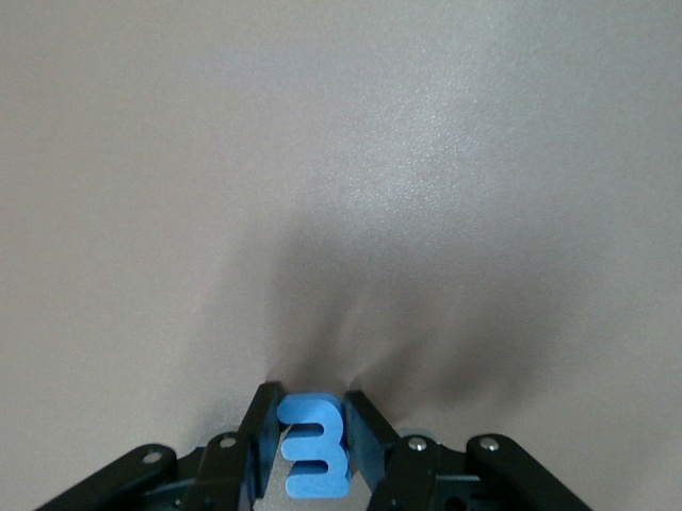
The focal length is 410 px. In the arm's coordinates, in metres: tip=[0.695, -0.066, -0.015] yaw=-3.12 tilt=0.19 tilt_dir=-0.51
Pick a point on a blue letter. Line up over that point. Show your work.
Blue letter: pixel (312, 461)
Where the gripper would land: (316, 407)
Gap right in the image ≈ 0.001 m
Gap up in the image ≈ -0.016 m
Image right, in the arm's axes = (cos(yaw), sin(yaw)) = (cos(-3.12), sin(-3.12)) = (-1.000, -0.022)
Image up, in the arm's axes = (-sin(yaw), cos(yaw)) = (0.022, -1.000)
Move = gap right × image right + gap up × image up = 0.001 × (-1.000, -0.022) + (-0.016) × (0.022, -1.000) = (-0.001, 0.016) m
Goal = tip + move = (0.695, -0.066) + (-0.001, 0.016) = (0.694, -0.050) m
Length of the move = √((-0.001)² + 0.016²) = 0.016 m
Lined up already (within 0.02 m)? 0.016 < 0.02, so yes
